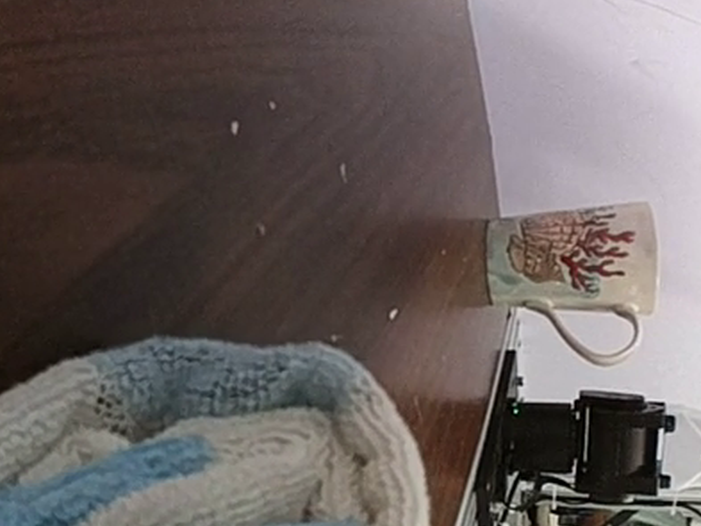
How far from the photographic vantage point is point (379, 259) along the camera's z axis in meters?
0.230

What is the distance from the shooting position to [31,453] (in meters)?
0.069

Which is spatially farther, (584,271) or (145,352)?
(584,271)

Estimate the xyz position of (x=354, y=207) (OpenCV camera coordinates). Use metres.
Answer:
(0.001, -0.019, 0.207)

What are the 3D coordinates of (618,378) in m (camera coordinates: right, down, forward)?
(0.325, 0.130, 0.669)

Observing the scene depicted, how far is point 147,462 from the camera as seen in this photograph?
7.1 centimetres

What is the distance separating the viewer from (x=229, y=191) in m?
0.134

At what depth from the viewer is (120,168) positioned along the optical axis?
0.101 m

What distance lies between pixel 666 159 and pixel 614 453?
0.315m

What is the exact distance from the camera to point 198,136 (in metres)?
0.125

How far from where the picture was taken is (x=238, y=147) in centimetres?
14.0

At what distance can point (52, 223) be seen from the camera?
0.281 ft

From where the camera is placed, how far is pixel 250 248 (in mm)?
142

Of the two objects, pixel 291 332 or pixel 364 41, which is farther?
pixel 364 41

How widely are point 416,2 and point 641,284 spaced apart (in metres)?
0.267

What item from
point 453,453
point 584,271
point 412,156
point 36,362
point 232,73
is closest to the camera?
point 36,362

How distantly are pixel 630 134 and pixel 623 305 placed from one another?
0.725 feet

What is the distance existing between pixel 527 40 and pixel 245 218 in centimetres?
51.4

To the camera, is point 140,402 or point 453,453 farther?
point 453,453

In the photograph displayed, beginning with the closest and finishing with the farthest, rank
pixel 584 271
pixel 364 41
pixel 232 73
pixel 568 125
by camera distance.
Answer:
pixel 232 73
pixel 364 41
pixel 584 271
pixel 568 125

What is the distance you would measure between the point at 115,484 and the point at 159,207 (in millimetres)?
58

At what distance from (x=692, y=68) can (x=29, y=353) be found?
2.087 ft

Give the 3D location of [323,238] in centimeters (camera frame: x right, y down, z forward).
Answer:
(-0.8, -0.8, 18.2)
